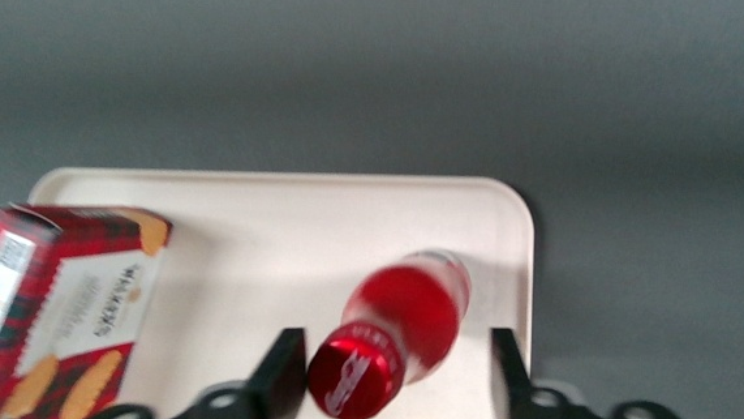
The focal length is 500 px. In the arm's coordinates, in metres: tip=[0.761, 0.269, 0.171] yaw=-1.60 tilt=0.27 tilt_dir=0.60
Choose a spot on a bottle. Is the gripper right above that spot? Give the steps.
Bottle: pixel (407, 320)
Spot straight below the gripper: (391, 351)
Gap right in the image: about 0.001 m
Gap up in the image: about 0.005 m
Image right, in the arm's axes = (cos(yaw), sin(yaw)) = (cos(-1.60), sin(-1.60)) = (-0.029, -1.000)
Image up, in the arm's axes = (-sin(yaw), cos(yaw)) = (1.000, -0.029)
Move = gap right * image right + gap up * image up = 0.001 * (-0.029, -1.000) + 0.005 * (1.000, -0.029) = (0.005, -0.001) m
Target = tip + move = (0.761, 0.269) + (0.005, -0.001) = (0.766, 0.268) m
Length of the move = sqrt(0.005^2 + (-0.001)^2) = 0.005 m
Lined up (within 0.02 m)? 0.005 < 0.02, so yes
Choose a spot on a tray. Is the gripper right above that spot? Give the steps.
Tray: pixel (261, 243)
Spot straight below the gripper: (391, 351)
Gap right in the image: about -0.136 m
Gap up in the image: about 0.027 m
Image right, in the arm's axes = (cos(yaw), sin(yaw)) = (cos(-1.60), sin(-1.60)) = (-0.029, -1.000)
Image up, in the arm's axes = (-sin(yaw), cos(yaw)) = (1.000, -0.029)
Move = gap right * image right + gap up * image up = -0.136 * (-0.029, -1.000) + 0.027 * (1.000, -0.029) = (0.031, 0.135) m
Target = tip + move = (0.761, 0.269) + (0.031, 0.135) = (0.792, 0.404) m
Length of the move = sqrt(0.031^2 + 0.135^2) = 0.139 m
Lined up (within 0.02 m)? 0.139 >= 0.02, so no
